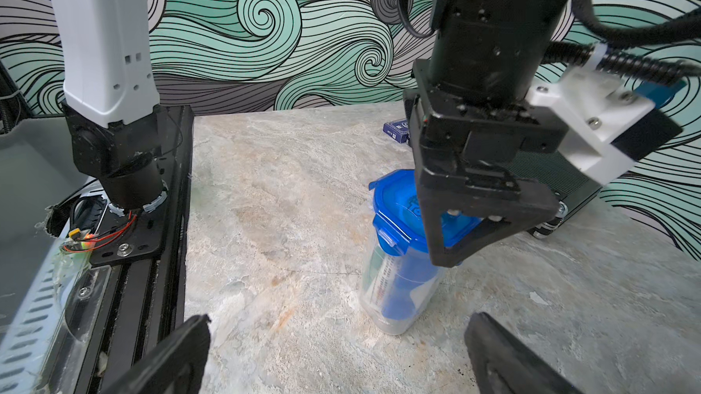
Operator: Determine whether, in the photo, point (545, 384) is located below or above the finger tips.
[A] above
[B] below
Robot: B
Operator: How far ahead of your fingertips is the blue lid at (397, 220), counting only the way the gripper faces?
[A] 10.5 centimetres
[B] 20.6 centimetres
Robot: A
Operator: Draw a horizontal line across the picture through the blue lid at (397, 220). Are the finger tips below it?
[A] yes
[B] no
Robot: A
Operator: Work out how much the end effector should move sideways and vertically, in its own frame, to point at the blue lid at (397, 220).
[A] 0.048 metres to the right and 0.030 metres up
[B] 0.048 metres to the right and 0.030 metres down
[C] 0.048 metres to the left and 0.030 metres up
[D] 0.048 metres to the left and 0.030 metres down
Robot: B
